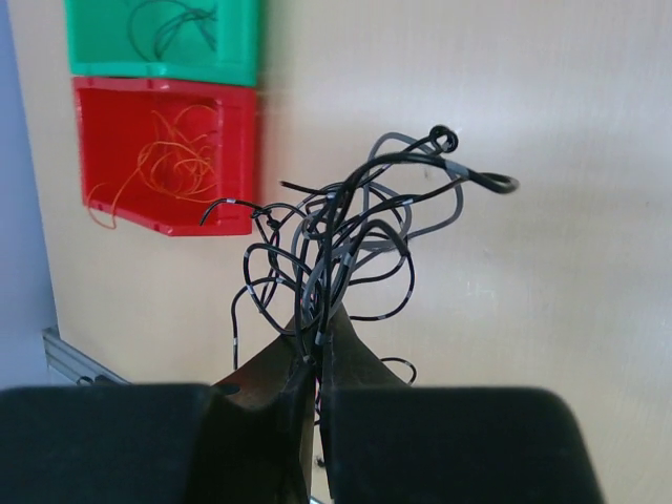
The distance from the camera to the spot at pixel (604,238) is 234 mm.
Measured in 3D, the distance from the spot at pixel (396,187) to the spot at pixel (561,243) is 114 mm.
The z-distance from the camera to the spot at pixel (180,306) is 483 mm.
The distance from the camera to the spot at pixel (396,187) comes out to 300 mm.
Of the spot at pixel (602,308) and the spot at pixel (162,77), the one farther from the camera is the spot at pixel (162,77).
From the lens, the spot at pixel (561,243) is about 247 mm away.
